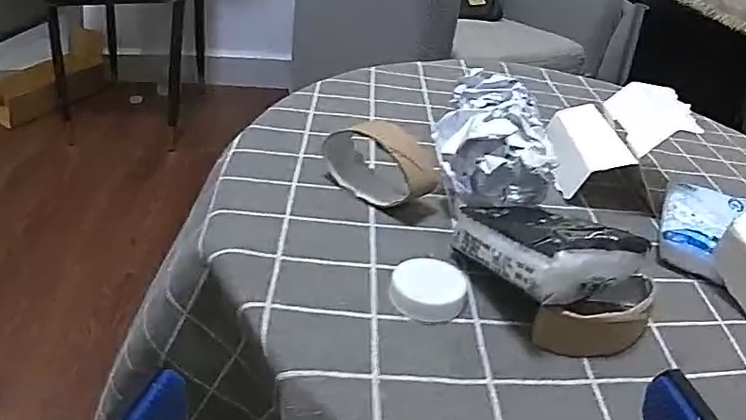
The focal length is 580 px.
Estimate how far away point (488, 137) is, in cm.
26.8
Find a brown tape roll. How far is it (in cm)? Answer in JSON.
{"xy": [371, 185], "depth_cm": 30.8}
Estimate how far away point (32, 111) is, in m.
1.410
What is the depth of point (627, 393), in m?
0.201
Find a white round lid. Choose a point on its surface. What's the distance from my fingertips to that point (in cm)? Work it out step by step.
Where the fingertips would meet: pixel (410, 359), depth ≈ 13.1 cm
White round lid: pixel (428, 292), depth ≈ 22.4 cm
Forward = object depth − fingertip depth = 22.4 − 13.1 = 9.3 cm
Right of the fingertips ≈ 0.7 cm
Down from the fingertips ≈ -0.2 cm
Straight-line distance = √(forward² + right² + down²) = √(9.3² + 0.7² + (-0.2)²) = 9.3 cm
